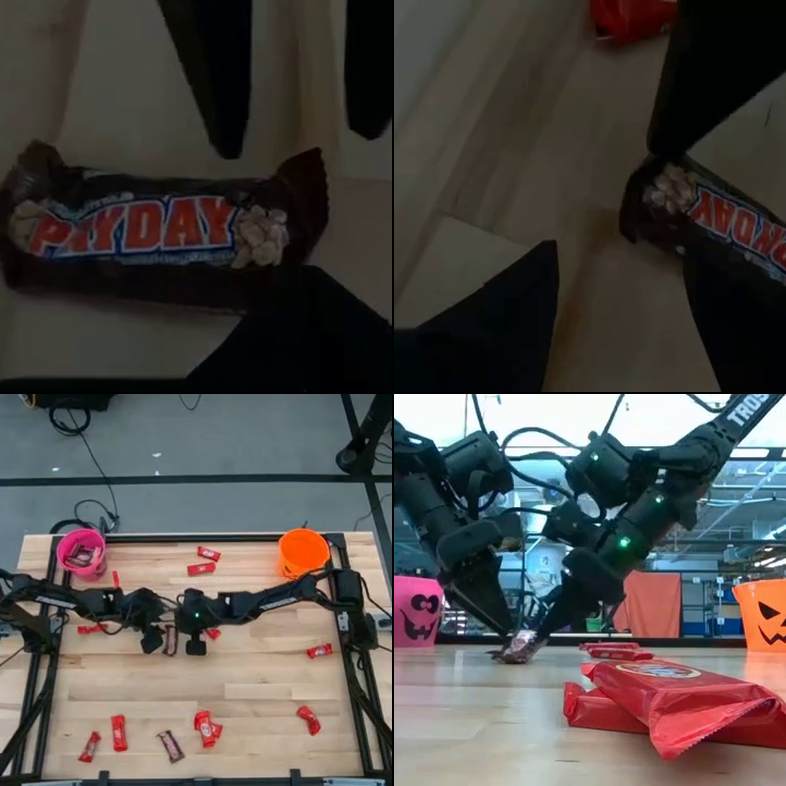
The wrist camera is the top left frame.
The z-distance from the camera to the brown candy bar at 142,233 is 11.4 centimeters.
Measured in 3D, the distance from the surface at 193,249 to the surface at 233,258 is 1.0 centimeters.
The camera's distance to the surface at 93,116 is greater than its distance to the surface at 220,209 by 4.6 centimeters.
